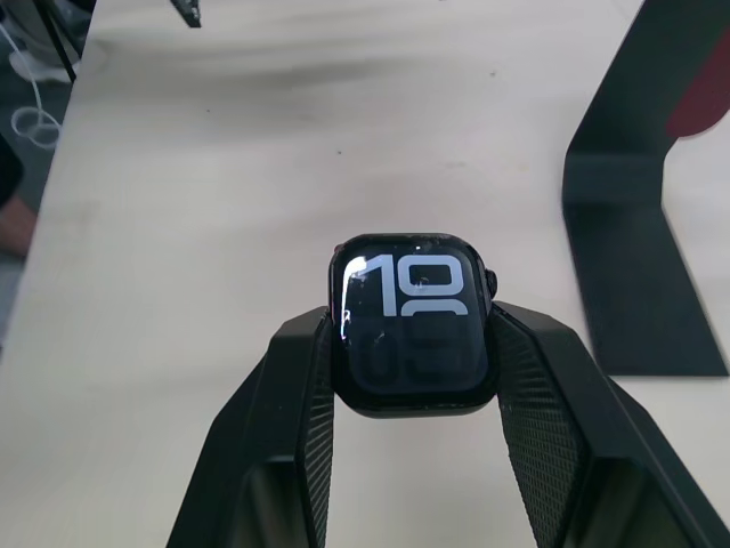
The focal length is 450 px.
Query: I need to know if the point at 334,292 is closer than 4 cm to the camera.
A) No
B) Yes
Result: A
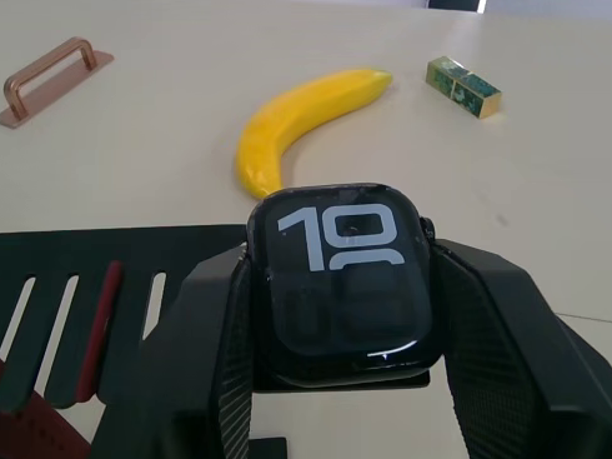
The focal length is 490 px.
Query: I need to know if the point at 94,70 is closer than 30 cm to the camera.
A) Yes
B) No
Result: B
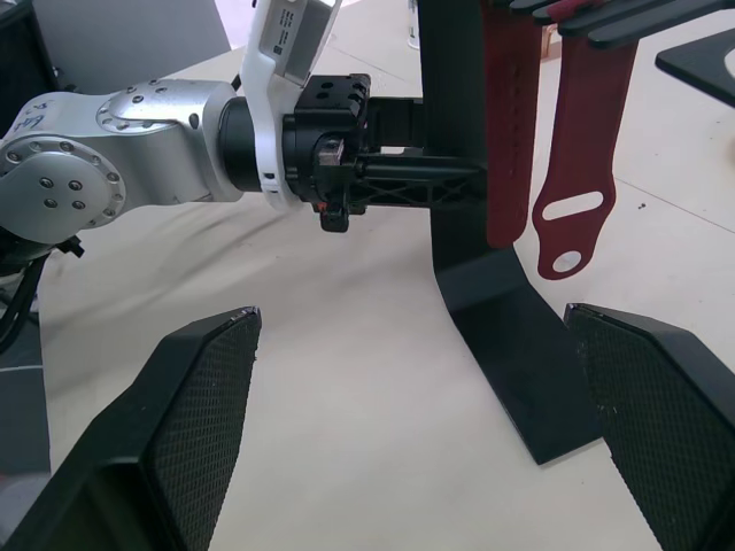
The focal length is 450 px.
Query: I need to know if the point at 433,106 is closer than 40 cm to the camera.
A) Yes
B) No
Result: A
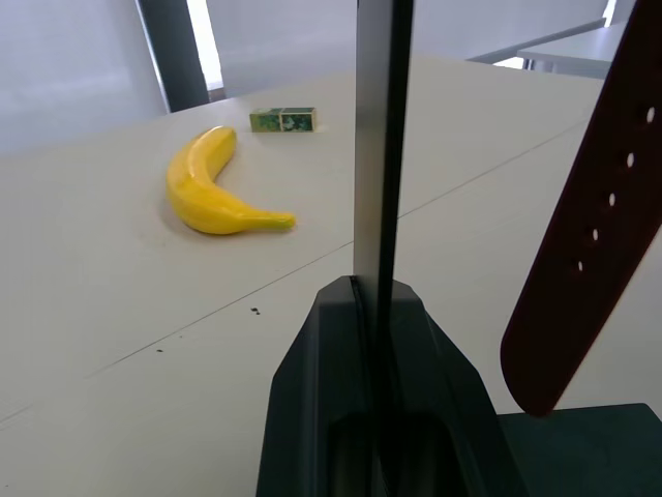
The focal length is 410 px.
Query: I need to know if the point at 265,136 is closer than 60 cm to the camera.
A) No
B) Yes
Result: B
